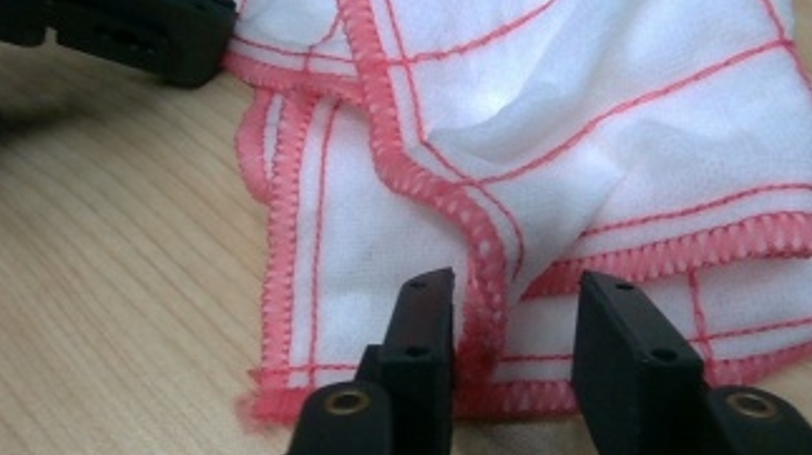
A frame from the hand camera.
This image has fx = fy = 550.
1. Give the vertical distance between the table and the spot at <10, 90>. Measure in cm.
0.0 cm
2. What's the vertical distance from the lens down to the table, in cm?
10.9 cm
